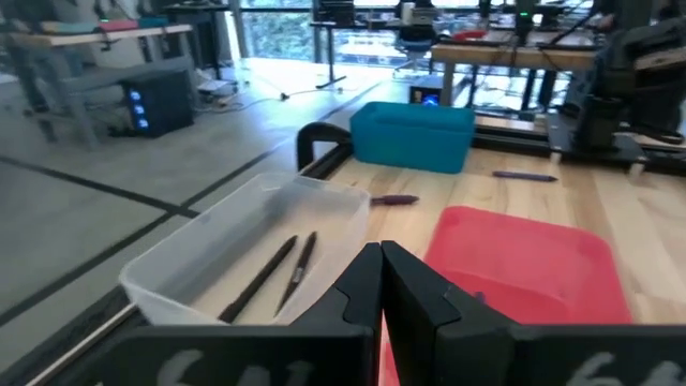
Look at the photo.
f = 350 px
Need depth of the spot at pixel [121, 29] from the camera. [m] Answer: 2.784 m
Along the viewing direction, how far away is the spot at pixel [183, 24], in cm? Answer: 328.8 cm
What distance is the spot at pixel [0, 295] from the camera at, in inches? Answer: 56.7 in
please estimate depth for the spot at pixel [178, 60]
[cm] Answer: 328.0 cm
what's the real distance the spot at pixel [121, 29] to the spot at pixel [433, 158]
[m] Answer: 3.263 m
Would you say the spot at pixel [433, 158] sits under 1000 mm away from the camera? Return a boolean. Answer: true
